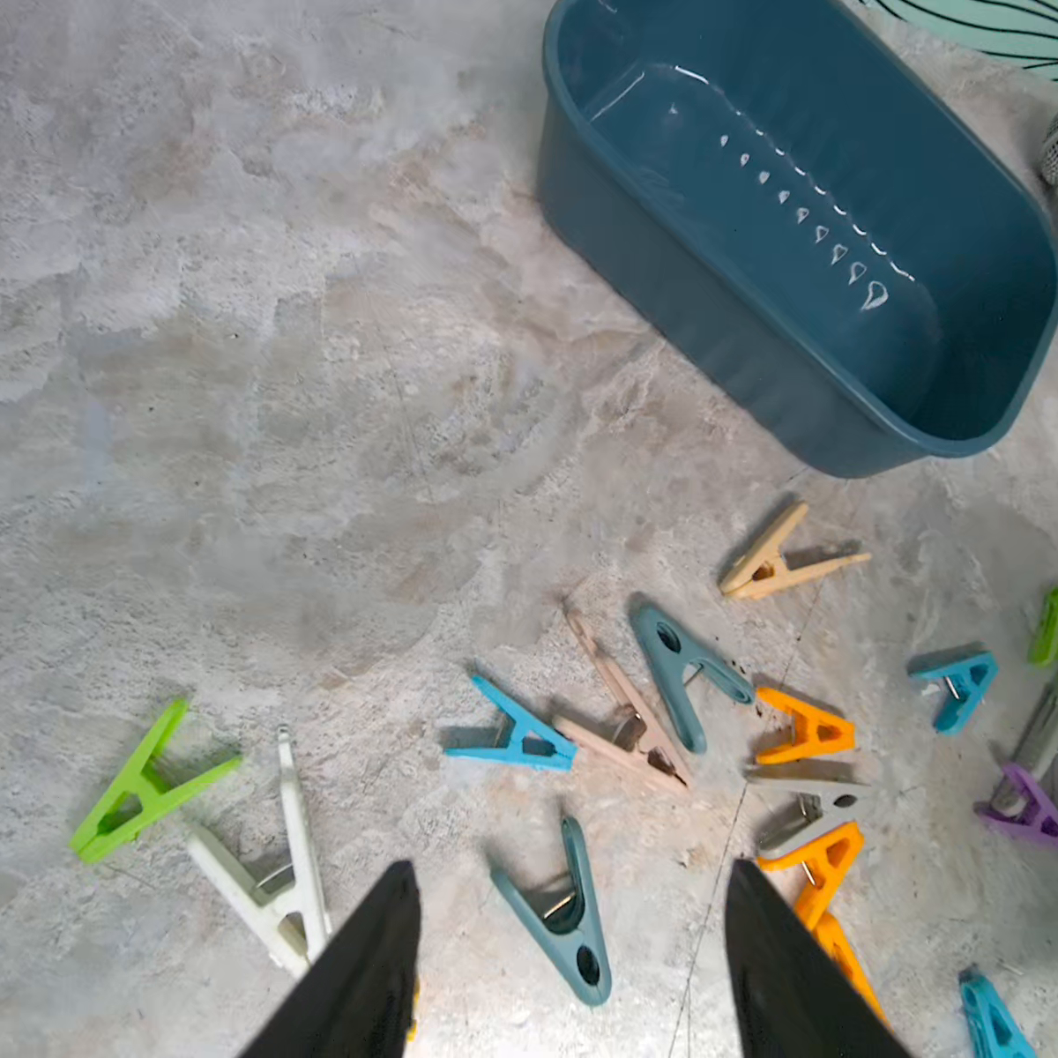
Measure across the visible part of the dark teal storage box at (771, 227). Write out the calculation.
True size ≈ 16.9 cm
Edges: (667, 337), (914, 78)
Size in pixels = √((914 - 667)² + (337 - 78)²) = 358 px
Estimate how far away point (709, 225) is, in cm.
30.7
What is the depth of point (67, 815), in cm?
18.5
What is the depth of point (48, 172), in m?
0.226
